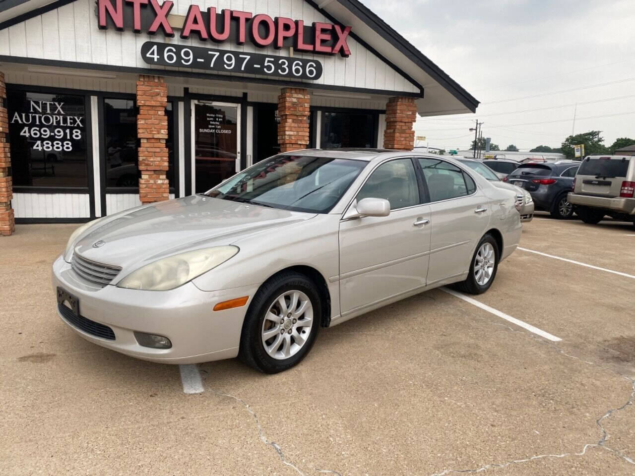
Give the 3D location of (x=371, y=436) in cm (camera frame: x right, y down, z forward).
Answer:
(31, 115, 288)

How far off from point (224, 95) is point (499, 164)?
10.8 m

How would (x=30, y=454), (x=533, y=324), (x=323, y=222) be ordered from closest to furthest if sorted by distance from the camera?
(x=30, y=454) → (x=323, y=222) → (x=533, y=324)

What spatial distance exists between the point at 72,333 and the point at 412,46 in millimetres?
7874

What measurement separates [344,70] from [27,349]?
7.63 meters

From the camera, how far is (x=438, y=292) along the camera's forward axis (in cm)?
572

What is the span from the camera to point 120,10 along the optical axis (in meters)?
7.71

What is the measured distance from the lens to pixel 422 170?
4836 mm

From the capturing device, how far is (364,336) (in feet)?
14.2

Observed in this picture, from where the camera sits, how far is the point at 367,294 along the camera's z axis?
13.4 feet

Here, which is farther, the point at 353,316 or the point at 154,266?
the point at 353,316

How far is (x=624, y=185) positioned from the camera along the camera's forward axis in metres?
11.4

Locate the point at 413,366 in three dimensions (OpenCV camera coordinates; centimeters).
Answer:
(74, 98, 380)

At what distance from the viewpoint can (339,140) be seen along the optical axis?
1209cm

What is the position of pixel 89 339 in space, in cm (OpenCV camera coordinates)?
(-149, 66, 326)

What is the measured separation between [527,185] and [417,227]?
10.5 m

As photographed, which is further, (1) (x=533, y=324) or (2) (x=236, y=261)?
(1) (x=533, y=324)

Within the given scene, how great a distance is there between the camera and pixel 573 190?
12617 millimetres

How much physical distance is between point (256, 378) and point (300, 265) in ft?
2.79

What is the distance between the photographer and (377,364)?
3795 mm

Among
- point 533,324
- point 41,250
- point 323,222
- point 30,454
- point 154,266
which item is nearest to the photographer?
point 30,454

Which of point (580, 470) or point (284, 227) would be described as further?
point (284, 227)

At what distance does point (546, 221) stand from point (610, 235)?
2.14 m
